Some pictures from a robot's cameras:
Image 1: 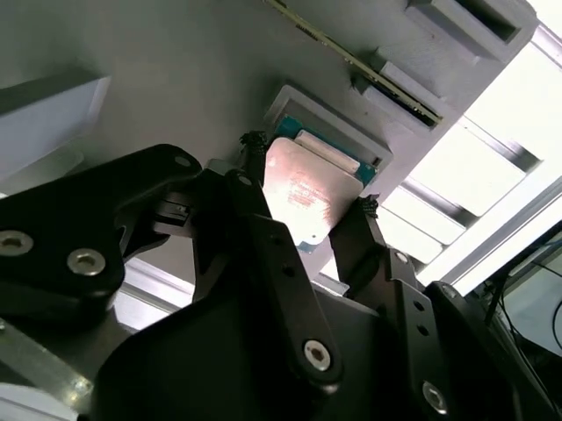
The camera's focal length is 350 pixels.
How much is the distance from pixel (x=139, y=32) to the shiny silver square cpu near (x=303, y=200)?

about 9.9 centimeters

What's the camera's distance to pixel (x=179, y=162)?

about 10.4 centimeters

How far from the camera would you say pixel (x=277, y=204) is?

about 14.8 centimeters

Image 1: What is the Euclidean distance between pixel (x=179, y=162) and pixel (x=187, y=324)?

about 5.4 centimeters

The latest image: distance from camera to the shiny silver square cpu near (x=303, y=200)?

about 14.7 centimeters

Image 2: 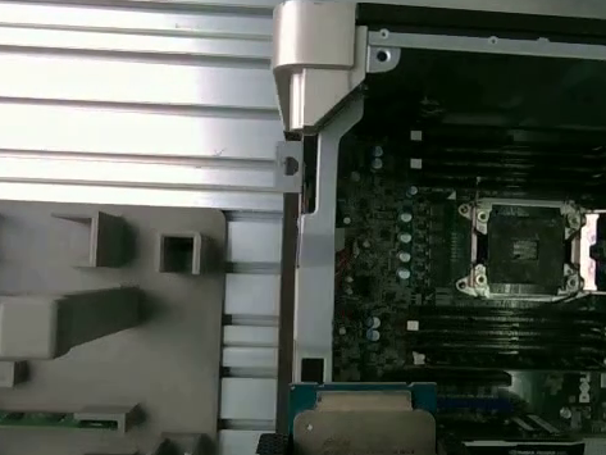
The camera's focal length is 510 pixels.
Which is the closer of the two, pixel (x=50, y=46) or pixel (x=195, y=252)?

pixel (x=195, y=252)

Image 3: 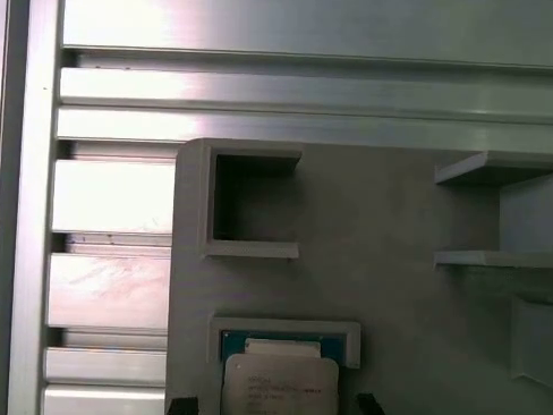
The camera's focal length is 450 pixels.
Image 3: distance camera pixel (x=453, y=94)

about 20.3 centimeters

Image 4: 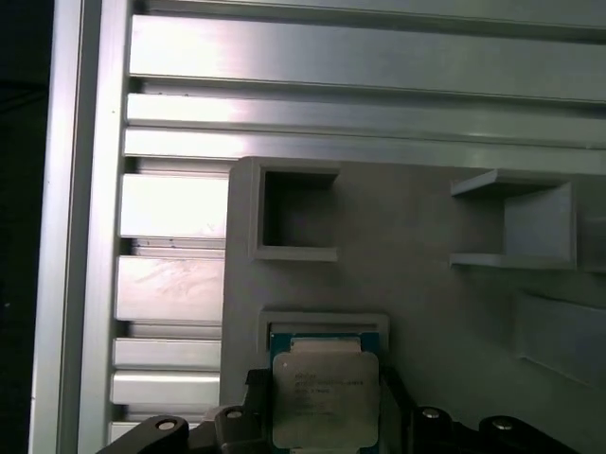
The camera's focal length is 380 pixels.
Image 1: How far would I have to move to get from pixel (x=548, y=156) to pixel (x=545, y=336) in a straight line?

about 141.6 centimeters

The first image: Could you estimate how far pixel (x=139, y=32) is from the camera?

about 14.5 centimeters

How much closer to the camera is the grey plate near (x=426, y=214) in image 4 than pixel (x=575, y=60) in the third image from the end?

5.1 centimeters

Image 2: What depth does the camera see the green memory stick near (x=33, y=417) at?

about 36.9 centimeters

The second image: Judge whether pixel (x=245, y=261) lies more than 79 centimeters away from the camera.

nope

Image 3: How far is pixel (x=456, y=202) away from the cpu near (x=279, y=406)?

about 10.9 centimeters

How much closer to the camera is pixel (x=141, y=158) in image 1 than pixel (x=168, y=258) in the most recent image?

8.6 centimeters

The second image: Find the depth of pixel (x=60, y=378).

about 38.1 centimeters

